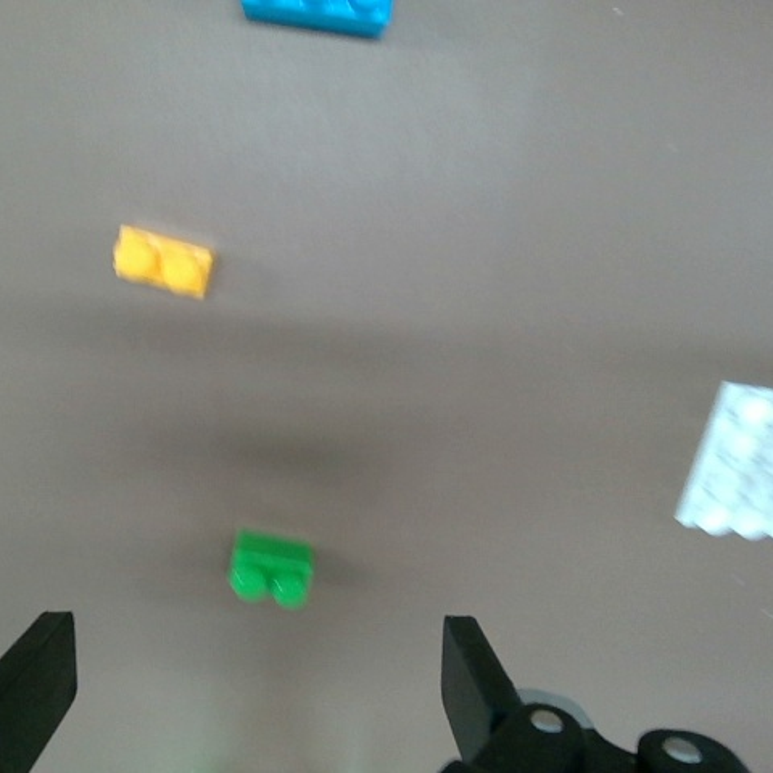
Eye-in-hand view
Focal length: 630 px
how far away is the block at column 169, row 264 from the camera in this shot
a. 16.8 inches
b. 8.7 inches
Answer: a.
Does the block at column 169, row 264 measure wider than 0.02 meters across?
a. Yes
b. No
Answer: a.
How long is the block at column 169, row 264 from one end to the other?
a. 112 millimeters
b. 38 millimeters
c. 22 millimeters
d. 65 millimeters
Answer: d.
